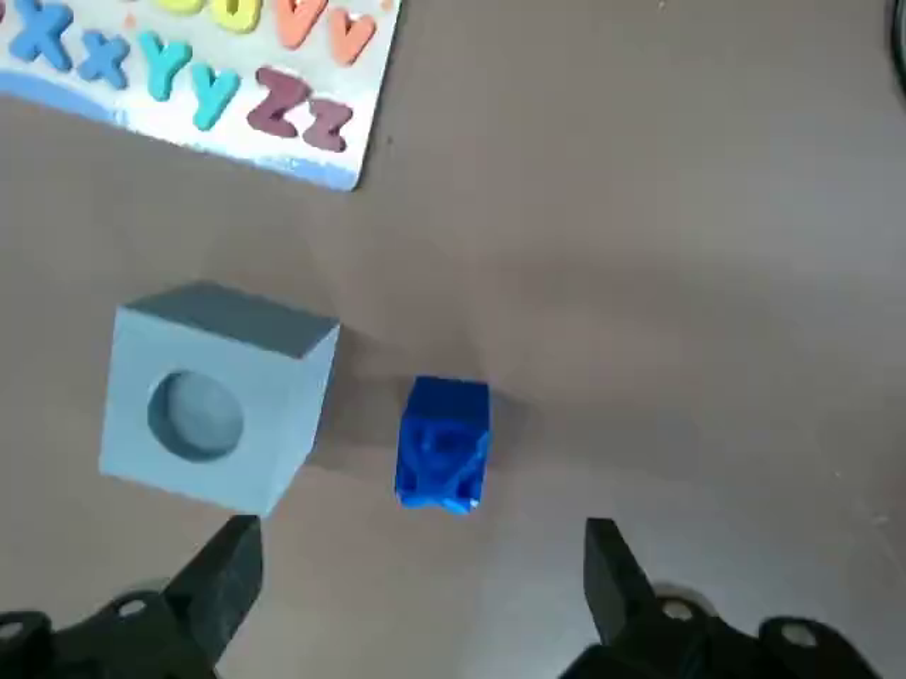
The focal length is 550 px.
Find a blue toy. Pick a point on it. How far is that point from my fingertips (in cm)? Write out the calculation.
Where the fingertips would meet: pixel (426, 525), depth ≈ 15.6 cm
Blue toy: pixel (445, 442), depth ≈ 27.5 cm
Forward = object depth − fingertip depth = 27.5 − 15.6 = 11.9 cm
Right of the fingertips ≈ 0.3 cm
Down from the fingertips ≈ -0.3 cm
Total distance = √(forward² + right² + down²) = √(11.9² + 0.3² + (-0.3)²) = 11.9 cm
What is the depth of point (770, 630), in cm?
9.1
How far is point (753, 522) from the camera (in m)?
0.359
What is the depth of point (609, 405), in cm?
34.0
